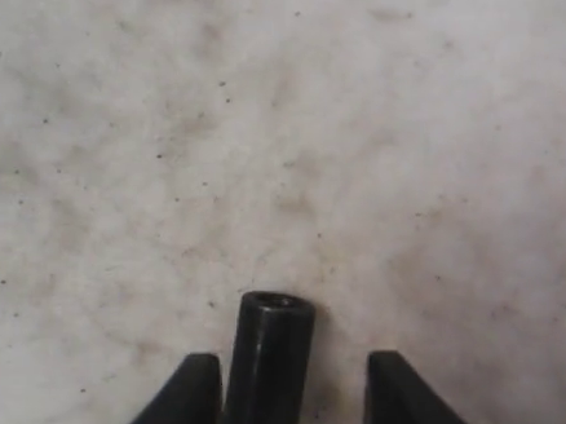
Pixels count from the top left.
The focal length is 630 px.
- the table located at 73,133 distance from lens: 158 millimeters
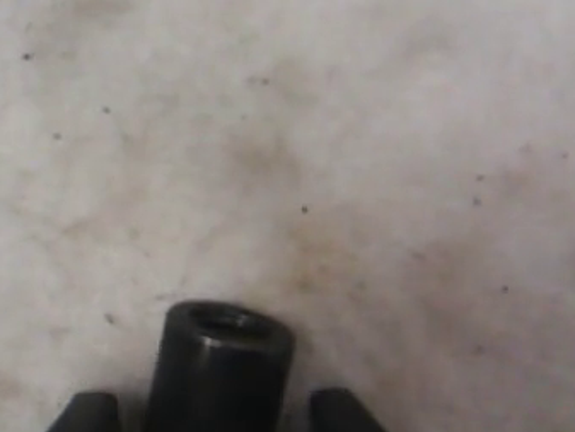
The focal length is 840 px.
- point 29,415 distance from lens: 121 millimeters
